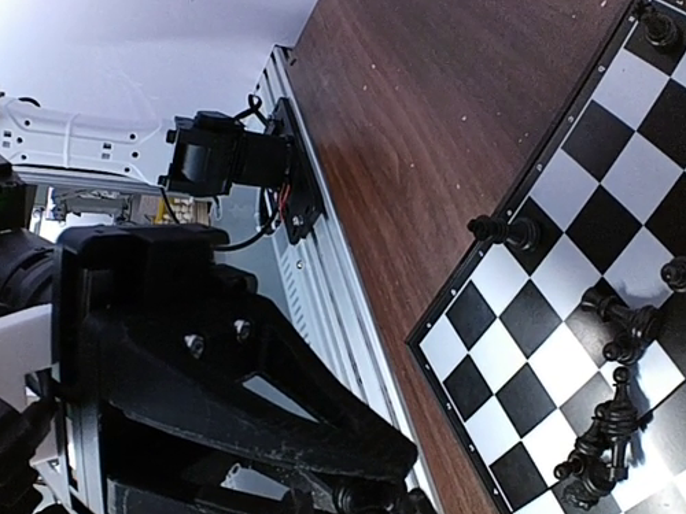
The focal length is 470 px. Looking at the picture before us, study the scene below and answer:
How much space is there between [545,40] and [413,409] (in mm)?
271

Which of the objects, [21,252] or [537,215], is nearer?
[21,252]

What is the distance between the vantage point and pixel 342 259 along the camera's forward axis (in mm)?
434

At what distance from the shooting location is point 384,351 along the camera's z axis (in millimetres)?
369

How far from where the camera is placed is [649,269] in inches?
6.92

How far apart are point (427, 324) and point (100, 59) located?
59.4 cm

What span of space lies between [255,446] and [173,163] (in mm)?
397

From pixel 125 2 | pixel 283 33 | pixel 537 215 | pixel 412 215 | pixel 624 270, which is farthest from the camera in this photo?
pixel 283 33

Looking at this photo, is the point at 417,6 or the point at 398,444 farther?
the point at 417,6

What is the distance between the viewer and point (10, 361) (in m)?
0.101

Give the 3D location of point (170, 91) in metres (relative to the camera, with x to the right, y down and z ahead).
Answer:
(-0.267, -0.258, 0.660)

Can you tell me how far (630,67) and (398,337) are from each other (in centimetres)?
25.0

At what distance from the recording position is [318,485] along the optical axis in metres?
0.124

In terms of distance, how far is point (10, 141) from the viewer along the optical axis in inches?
14.08

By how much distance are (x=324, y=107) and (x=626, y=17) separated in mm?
348

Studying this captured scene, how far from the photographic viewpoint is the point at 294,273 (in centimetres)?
51.2

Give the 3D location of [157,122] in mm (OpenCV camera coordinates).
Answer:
(-185, -134, 426)

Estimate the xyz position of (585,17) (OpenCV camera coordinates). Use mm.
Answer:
(139, -139, 220)

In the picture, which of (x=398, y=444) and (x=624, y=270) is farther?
(x=624, y=270)

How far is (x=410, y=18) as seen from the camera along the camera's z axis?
364 mm

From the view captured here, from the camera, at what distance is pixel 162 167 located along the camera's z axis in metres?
0.442

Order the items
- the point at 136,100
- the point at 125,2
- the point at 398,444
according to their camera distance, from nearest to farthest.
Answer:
the point at 398,444 → the point at 125,2 → the point at 136,100

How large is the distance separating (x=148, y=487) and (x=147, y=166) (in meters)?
0.387
